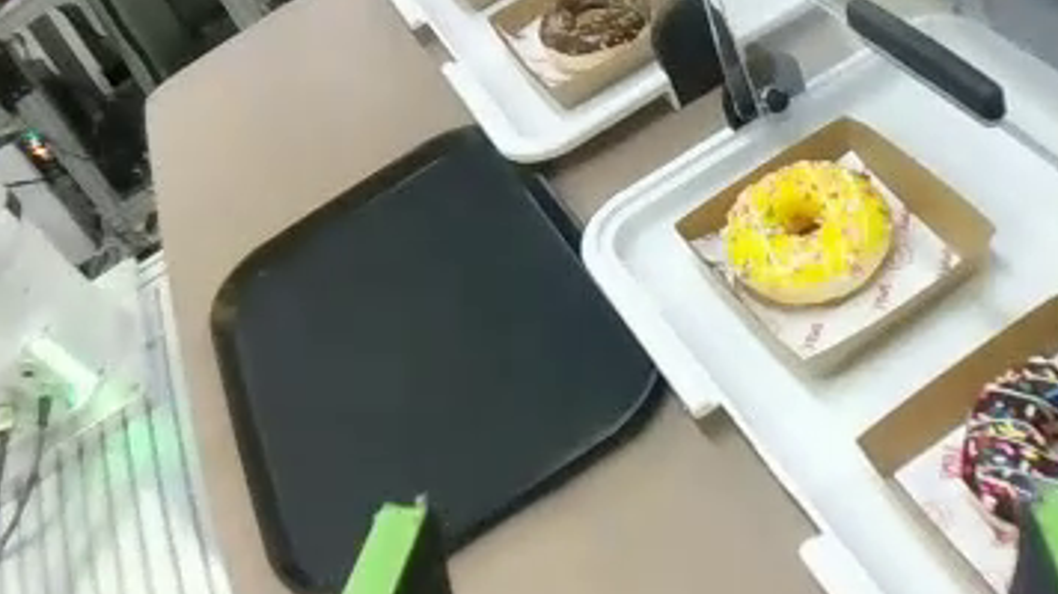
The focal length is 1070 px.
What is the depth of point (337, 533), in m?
0.58
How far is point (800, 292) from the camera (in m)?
0.57
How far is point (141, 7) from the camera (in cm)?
223.5
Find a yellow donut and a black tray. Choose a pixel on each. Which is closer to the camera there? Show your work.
Yellow donut: at (809, 230), depth ≈ 60.3 cm
Black tray: at (420, 340), depth ≈ 67.1 cm
Compare the depths: 60.3 < 67.1
Closer to the camera: yellow donut
